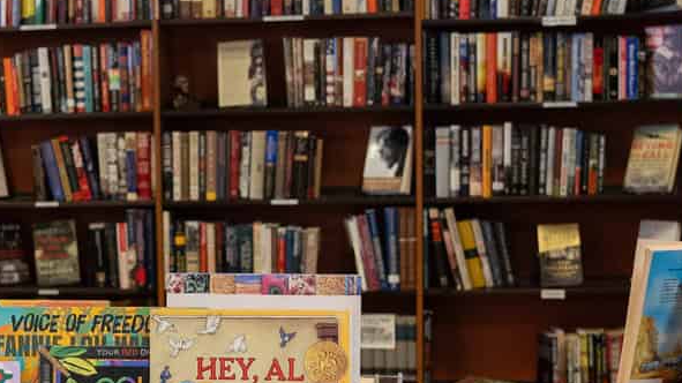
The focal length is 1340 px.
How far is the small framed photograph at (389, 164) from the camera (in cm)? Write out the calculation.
Opposite edges: (386, 126), (386, 194)
Physical size ≈ 24.5 cm
Apparent size = 194 − 126 = 68 px
Distance from the camera = focal length × physical size / apparent size = 1340 × 24.5 / 68 = 482.8 cm
